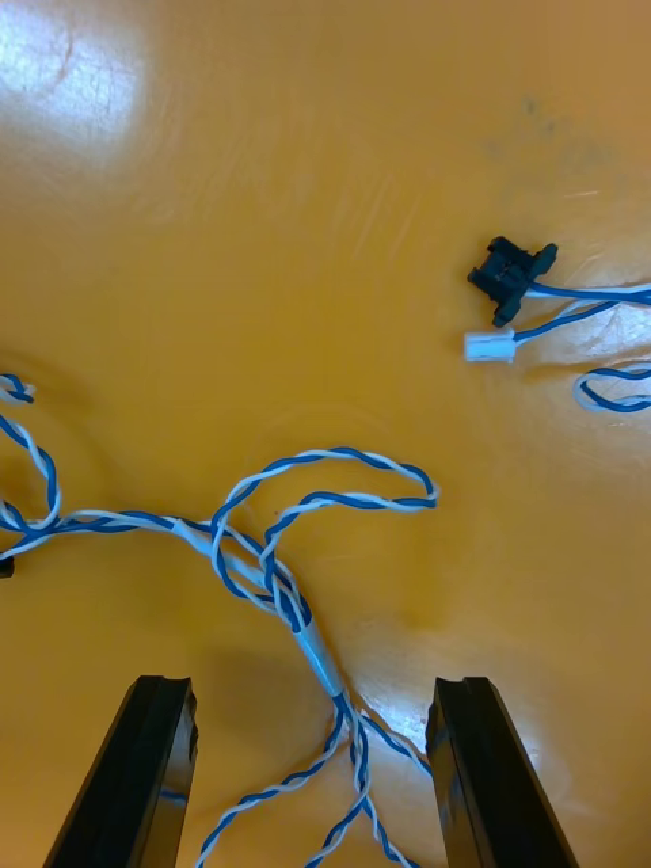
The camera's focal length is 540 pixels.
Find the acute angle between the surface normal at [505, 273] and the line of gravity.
13°

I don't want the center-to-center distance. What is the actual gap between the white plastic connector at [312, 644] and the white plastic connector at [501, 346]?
61 mm

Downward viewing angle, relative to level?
73°

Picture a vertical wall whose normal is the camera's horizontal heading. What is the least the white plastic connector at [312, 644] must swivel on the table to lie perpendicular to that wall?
19°

